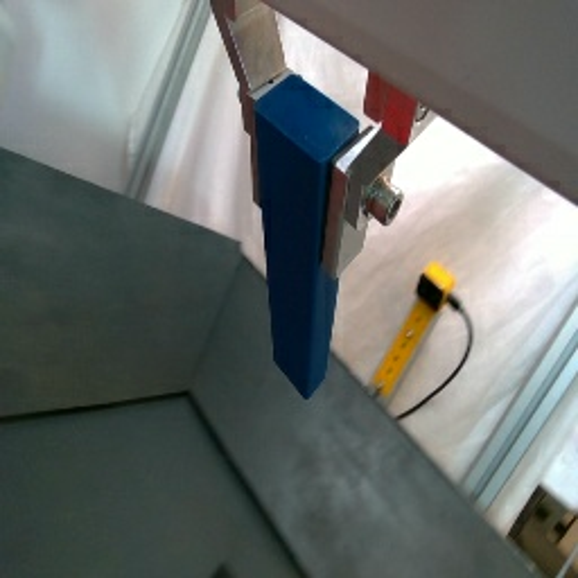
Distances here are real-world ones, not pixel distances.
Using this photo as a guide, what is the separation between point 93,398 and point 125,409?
0.045m

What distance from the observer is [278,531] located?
1.453 ft

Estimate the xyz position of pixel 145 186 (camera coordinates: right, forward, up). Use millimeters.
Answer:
(-374, 965, 216)

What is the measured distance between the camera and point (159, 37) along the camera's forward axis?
921 mm

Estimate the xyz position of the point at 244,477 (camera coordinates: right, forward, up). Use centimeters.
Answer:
(-5.0, 47.4, -18.8)

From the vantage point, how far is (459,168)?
0.572 metres

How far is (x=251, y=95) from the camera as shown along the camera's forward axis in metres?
0.120

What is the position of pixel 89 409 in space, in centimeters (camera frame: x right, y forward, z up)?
(-22.8, 41.4, -10.5)

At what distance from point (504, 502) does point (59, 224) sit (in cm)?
64.0

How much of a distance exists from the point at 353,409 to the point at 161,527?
0.931 feet

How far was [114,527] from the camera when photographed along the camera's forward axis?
33.5 cm

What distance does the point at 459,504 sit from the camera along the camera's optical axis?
0.456m

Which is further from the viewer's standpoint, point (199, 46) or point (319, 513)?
point (199, 46)

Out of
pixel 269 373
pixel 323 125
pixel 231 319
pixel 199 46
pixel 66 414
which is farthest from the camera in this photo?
pixel 199 46

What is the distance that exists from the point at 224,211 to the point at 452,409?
1.840 feet

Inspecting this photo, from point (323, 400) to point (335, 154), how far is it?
1.471ft

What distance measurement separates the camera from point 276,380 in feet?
1.785

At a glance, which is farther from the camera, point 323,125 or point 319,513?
point 319,513

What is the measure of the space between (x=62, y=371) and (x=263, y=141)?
1.208 ft

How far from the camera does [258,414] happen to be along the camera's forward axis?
517mm

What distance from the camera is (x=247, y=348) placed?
571 mm

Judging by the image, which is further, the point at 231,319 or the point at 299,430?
the point at 231,319

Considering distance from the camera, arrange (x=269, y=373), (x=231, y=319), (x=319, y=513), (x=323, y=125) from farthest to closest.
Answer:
(x=231, y=319), (x=269, y=373), (x=319, y=513), (x=323, y=125)
